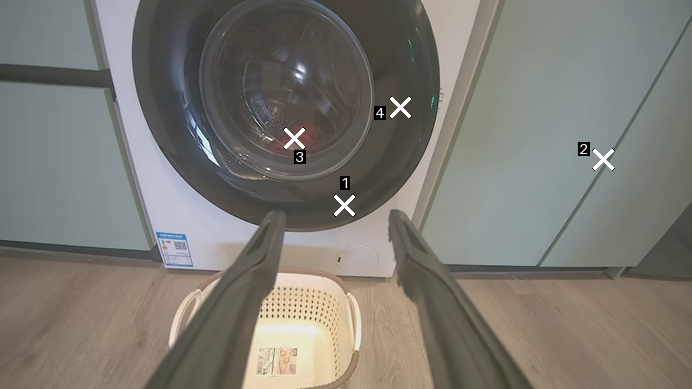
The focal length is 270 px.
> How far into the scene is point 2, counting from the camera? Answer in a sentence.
From the look of it, point 2 is 61.7 centimeters from the camera.
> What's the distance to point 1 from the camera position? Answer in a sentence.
In this image, the depth of point 1 is roughly 54.7 centimeters.
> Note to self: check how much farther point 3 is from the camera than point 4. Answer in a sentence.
The distance from the camera to point 3 exceeds that to point 4 by 6.9 centimeters.
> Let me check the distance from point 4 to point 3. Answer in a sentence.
The vector from point 4 to point 3 has a length of 21.2 centimeters.
